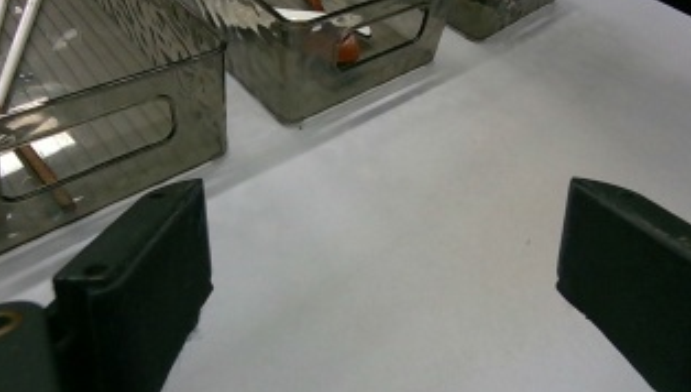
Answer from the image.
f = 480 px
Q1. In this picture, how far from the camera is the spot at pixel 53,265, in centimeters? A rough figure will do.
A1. In camera coordinates, the spot at pixel 53,265 has a depth of 23 centimeters.

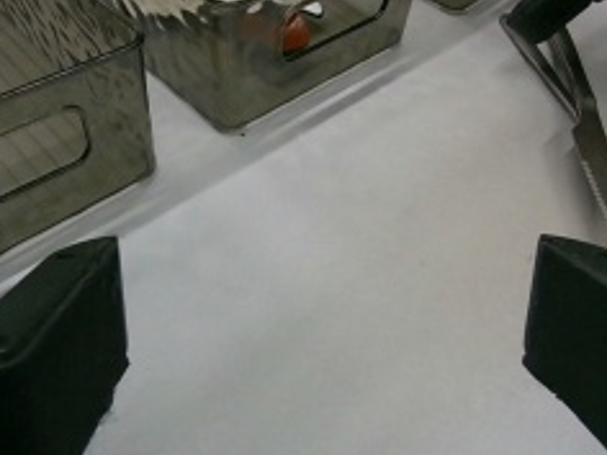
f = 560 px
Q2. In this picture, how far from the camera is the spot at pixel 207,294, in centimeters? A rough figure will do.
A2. In camera coordinates, the spot at pixel 207,294 has a depth of 24 centimeters.

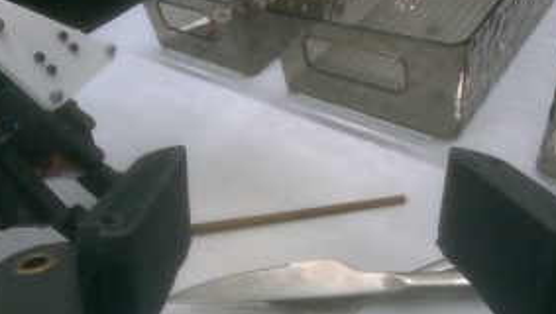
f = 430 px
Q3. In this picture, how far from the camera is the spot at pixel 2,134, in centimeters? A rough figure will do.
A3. In camera coordinates, the spot at pixel 2,134 has a depth of 22 centimeters.

